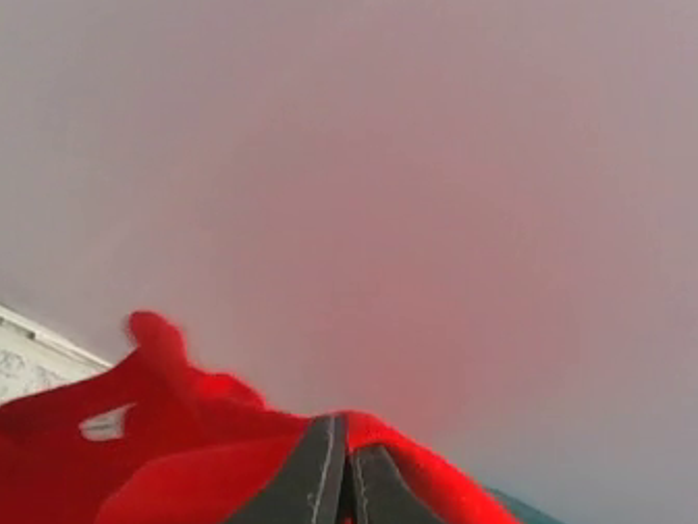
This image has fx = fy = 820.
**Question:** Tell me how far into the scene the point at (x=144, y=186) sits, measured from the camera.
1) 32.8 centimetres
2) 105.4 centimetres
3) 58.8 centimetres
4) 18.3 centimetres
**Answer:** 3)

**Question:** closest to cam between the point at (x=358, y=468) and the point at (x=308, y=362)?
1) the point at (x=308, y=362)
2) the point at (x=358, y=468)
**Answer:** 2)

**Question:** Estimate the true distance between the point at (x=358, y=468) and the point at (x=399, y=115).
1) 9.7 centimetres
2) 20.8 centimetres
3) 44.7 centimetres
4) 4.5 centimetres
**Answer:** 3)

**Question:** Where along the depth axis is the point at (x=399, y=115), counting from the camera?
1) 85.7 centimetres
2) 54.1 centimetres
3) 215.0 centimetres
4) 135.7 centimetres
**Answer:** 2)

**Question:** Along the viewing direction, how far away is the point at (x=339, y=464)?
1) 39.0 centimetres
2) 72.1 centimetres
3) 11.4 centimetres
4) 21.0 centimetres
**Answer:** 3)

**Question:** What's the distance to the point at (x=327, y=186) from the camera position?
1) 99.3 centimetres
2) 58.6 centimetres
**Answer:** 2)

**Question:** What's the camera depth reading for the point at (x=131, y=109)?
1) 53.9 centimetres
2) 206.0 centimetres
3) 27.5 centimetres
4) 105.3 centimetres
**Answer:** 1)

